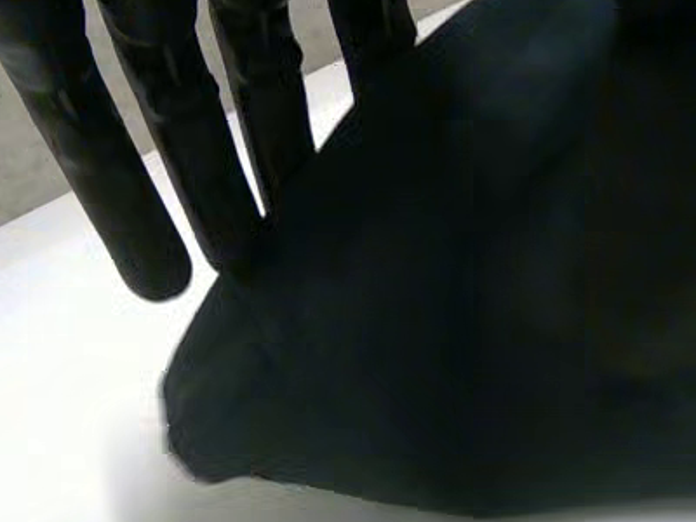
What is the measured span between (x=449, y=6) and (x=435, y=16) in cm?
3.5

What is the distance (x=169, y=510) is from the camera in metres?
0.189

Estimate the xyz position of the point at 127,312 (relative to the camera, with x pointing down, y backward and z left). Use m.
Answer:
(0.025, -0.323, 0.103)

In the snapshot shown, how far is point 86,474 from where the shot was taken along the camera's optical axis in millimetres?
218

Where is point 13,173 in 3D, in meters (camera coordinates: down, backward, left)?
(-0.077, -0.616, 0.295)

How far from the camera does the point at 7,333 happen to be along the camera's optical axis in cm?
35.6

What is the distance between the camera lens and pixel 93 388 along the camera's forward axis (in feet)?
0.876

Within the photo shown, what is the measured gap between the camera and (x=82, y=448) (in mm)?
232

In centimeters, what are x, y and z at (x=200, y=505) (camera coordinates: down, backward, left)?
(6.8, -18.6, 4.1)

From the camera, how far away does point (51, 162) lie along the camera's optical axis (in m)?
0.626

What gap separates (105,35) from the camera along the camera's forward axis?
617 mm

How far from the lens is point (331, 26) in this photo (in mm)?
715

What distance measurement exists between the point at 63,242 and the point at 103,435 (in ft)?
0.919

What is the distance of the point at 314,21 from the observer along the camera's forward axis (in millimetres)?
708
